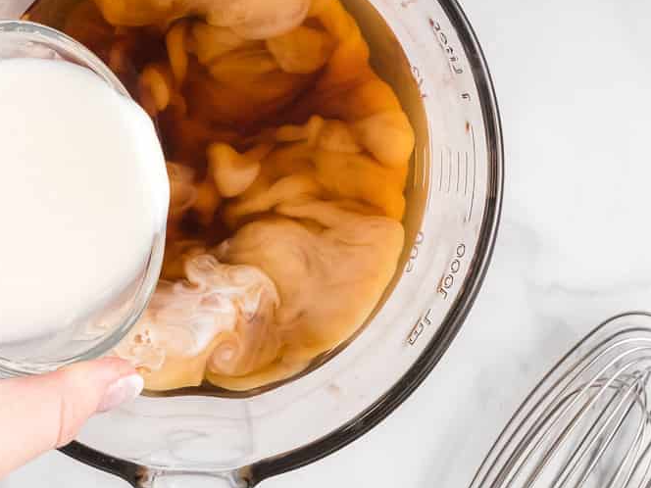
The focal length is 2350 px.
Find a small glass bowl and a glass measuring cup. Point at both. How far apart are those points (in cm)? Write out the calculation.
Small glass bowl: at (17, 218), depth ≈ 54.5 cm
Glass measuring cup: at (450, 169), depth ≈ 61.2 cm
Difference in the image plane ≈ 10.7 cm
Depth difference = 61.2 - 54.5 = 6.7 cm
Straight-line distance = √(difference in the image plane² + depth difference²) = √(10.7² + 6.7²) = 12.6 cm
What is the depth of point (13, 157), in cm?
54.9
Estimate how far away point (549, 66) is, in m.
0.66
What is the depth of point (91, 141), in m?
0.56
